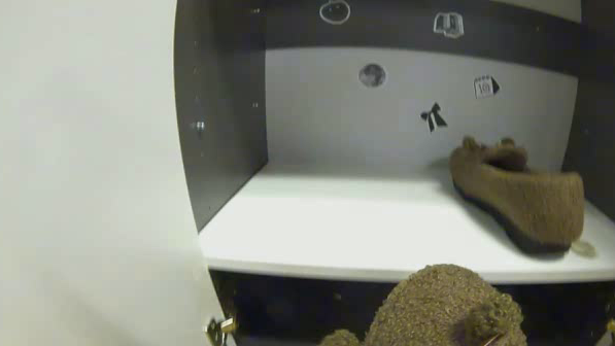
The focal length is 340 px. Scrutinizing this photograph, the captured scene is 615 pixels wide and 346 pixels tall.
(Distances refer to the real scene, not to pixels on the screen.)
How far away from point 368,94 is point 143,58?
351mm

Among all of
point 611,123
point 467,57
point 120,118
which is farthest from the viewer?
point 467,57

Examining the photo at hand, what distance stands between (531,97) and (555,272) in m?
0.344

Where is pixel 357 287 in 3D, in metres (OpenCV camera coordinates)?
(0.075, 0.200, 0.474)

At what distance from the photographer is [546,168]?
447 mm

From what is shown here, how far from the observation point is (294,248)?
0.278 metres

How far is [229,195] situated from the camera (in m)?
0.389

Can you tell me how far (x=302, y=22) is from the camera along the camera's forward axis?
455 mm

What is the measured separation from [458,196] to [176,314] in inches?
13.61

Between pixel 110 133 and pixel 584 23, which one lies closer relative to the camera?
pixel 110 133

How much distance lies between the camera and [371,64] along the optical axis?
1.514 feet

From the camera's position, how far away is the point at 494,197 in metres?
0.287

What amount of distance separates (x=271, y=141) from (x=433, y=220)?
30.9 cm

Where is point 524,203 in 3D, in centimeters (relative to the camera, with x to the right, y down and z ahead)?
(18.8, 2.4, 24.1)

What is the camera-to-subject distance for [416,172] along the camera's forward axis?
0.468m

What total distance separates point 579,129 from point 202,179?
531 mm

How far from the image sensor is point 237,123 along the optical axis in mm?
408

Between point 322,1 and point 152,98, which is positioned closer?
point 152,98

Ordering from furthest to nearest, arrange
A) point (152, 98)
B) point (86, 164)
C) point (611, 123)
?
1. point (611, 123)
2. point (152, 98)
3. point (86, 164)

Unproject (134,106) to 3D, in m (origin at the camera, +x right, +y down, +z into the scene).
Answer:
(-0.115, -0.054, 0.193)

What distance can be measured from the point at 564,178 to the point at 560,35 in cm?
35.3

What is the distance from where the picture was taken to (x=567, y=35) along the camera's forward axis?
36.5 cm

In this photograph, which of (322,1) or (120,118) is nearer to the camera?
(120,118)
